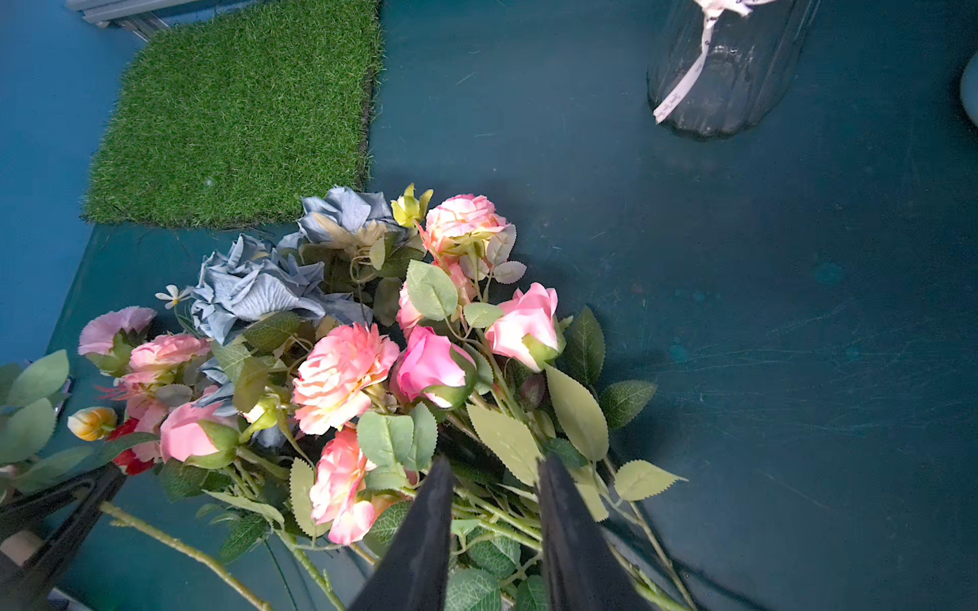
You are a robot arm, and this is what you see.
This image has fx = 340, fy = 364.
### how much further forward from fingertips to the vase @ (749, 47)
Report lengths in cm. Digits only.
19.3

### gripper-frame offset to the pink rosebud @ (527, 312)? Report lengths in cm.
2.3 to the right, then 4.2 down, then 16.1 forward

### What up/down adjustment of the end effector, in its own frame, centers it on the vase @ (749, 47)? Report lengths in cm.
11.8 up

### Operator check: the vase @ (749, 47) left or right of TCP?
right

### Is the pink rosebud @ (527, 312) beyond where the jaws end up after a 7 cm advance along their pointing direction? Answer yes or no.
Yes

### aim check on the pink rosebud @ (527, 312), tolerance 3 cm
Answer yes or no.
No

